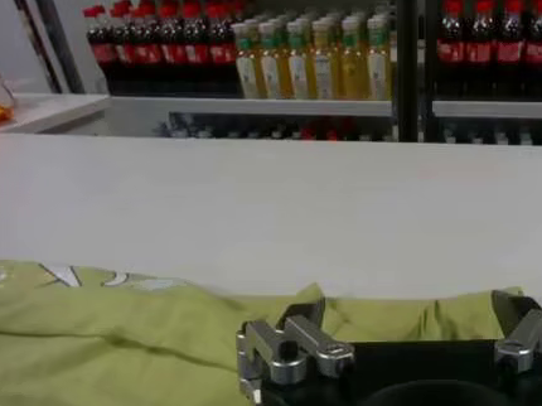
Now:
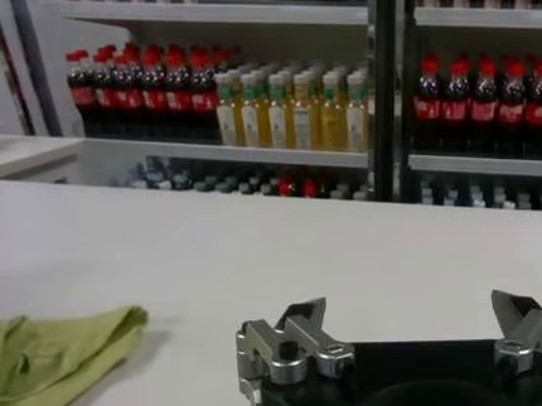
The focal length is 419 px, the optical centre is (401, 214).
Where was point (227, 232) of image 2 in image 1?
[260, 174]
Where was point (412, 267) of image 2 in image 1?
[447, 202]
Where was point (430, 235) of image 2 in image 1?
[462, 171]
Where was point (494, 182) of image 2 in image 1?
[520, 128]
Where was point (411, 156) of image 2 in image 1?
[435, 103]
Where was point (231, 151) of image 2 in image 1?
[252, 105]
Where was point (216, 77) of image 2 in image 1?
[233, 28]
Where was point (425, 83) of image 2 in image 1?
[448, 24]
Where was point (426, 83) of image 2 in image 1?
[449, 24]
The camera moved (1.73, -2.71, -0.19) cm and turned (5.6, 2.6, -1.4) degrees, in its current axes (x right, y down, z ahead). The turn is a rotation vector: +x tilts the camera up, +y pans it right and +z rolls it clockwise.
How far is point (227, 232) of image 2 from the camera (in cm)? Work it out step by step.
In image 1: (260, 174)
Lens distortion: small
With the camera's turn undone = (260, 174) rotated by (-5.6, -2.6, 1.4) degrees = (240, 211)
Parallax in y = 211 − 232 = -21 px
Pixels from centre = 211 − 214 = -3 px
Depth = (focal length × move down − pixels from centre × move ahead) ÷ parallax = (419 × (-2.71) − (-3) × (-0.19)) ÷ (-21) = (-1135.49 − 0.57) ÷ (-21) = -1136.06 ÷ (-21) = 54.1 cm
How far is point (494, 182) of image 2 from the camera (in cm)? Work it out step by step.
In image 1: (520, 128)
Lens distortion: small
With the camera's turn undone = (520, 128) rotated by (-5.6, -2.6, 1.4) degrees = (500, 173)
Parallax in y = 173 − 182 = -9 px, too small to triangulate
Depth ≈ 131.0 cm
